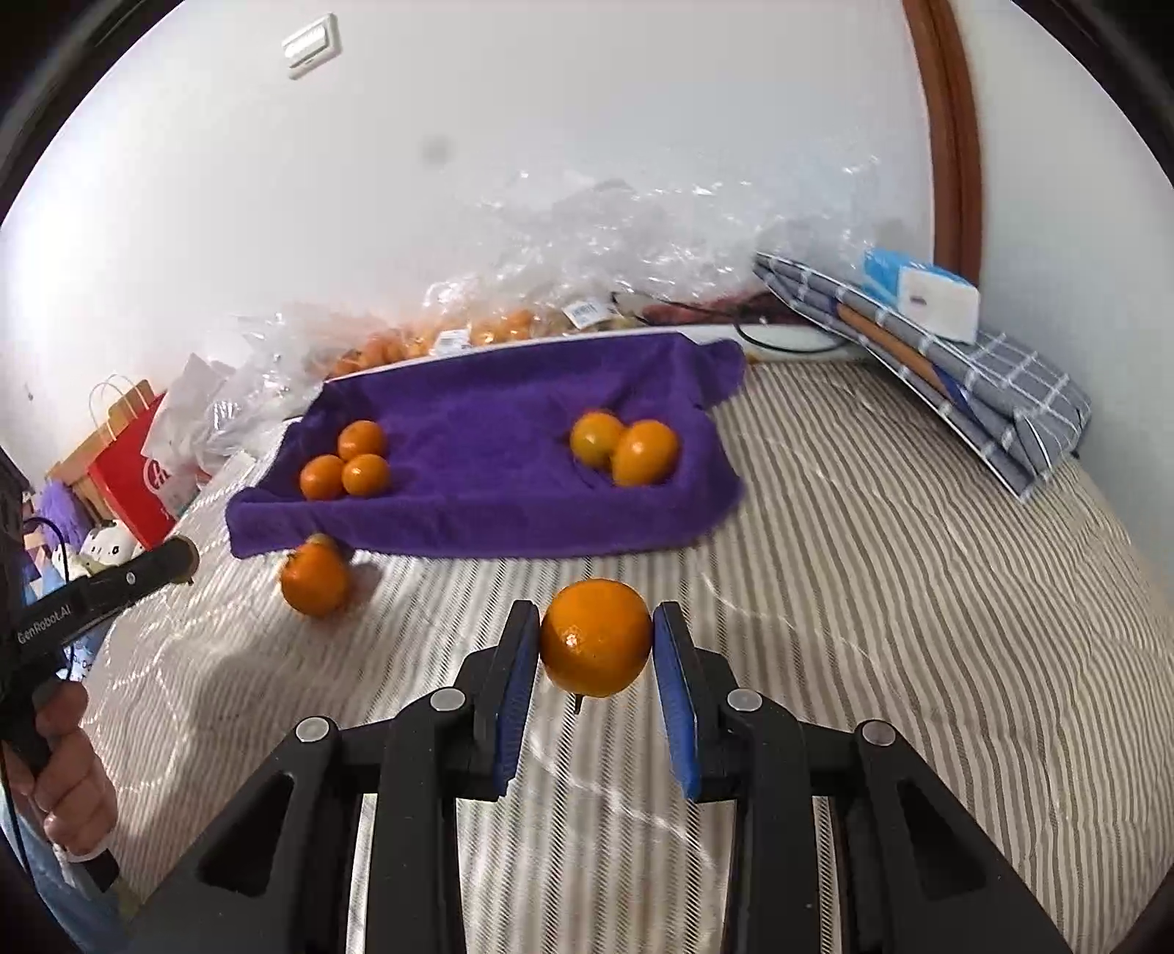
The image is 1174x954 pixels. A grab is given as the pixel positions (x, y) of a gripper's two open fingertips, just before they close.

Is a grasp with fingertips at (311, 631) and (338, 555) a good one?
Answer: Yes

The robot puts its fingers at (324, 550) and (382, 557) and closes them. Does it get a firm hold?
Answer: No

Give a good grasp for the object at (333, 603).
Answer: [[286, 625], [361, 558]]

